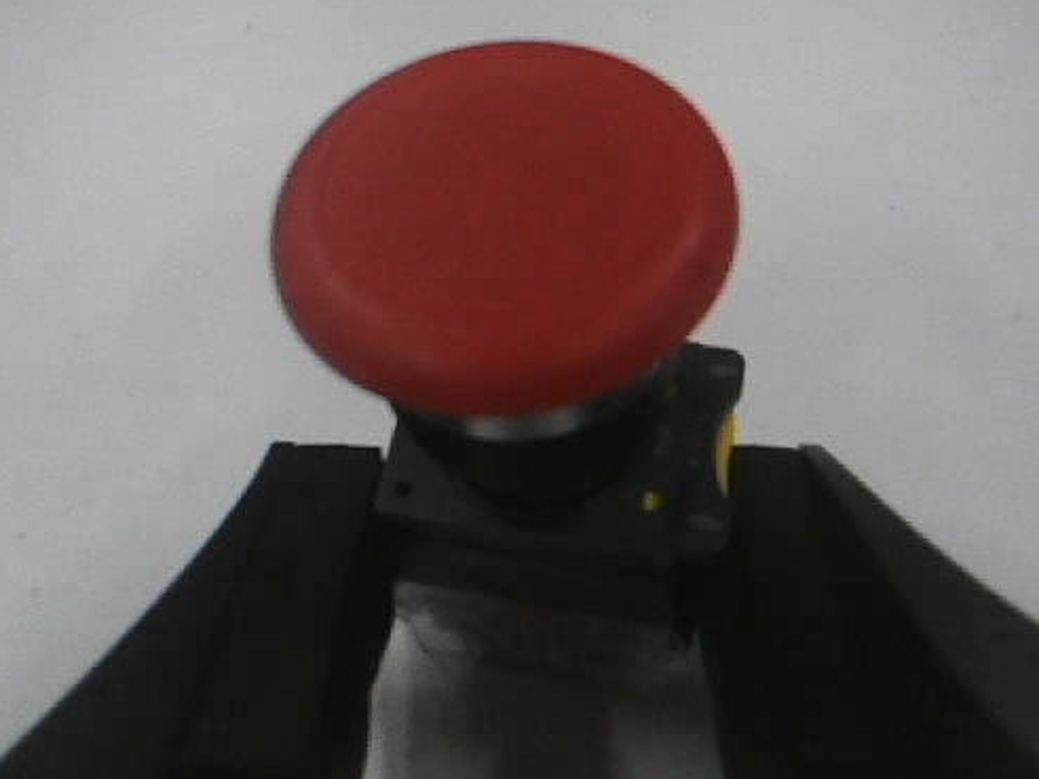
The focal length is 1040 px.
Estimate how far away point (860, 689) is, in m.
0.082
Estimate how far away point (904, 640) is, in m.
0.080
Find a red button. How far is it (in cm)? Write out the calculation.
Position in the image: (505, 226)
Opposite edges: (275, 229), (735, 229)
Size in the image = 735 - 275 = 460 px
Actual size ~ 3.6 cm
Depth = focal length * actual size / size in the image = 1040 * 3.6 / 460 = 8.1 cm
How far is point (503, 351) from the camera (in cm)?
7.3
